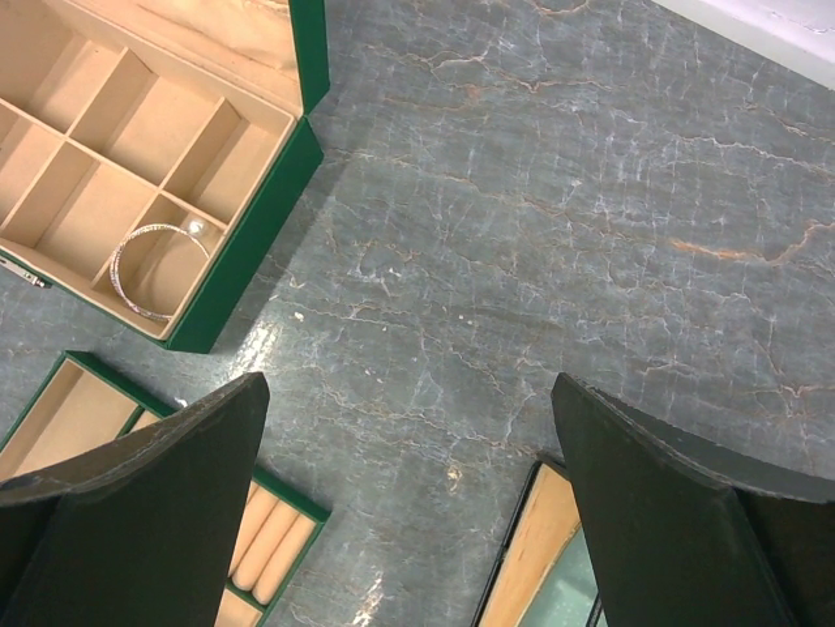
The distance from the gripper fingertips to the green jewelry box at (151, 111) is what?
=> 35.8 cm.
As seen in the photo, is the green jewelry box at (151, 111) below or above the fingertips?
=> Above.
